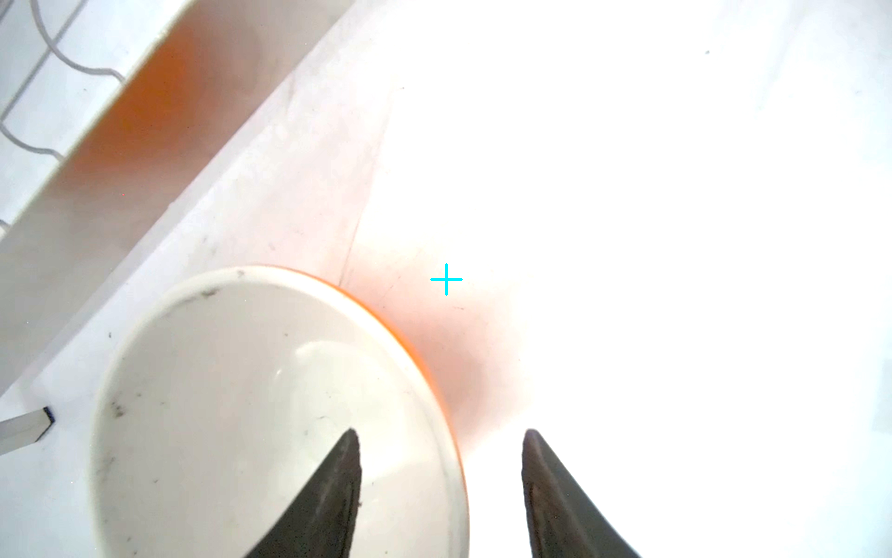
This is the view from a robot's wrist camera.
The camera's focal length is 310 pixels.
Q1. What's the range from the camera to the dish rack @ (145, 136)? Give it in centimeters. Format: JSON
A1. {"value_cm": 8.5}

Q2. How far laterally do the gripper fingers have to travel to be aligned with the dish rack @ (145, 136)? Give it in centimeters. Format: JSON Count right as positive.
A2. {"right_cm": -8.0}

